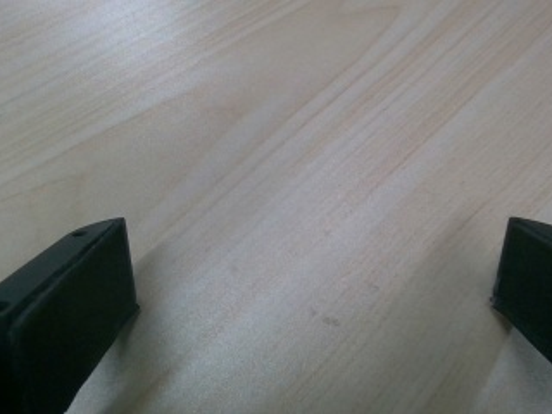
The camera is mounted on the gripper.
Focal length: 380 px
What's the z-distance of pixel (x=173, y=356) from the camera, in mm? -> 92 mm
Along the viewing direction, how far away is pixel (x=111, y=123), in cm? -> 12.4 cm
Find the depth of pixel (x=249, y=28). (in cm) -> 14.4 cm
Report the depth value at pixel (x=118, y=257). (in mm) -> 79 mm
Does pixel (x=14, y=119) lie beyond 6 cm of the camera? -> yes
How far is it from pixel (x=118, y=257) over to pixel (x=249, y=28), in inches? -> 4.2 in
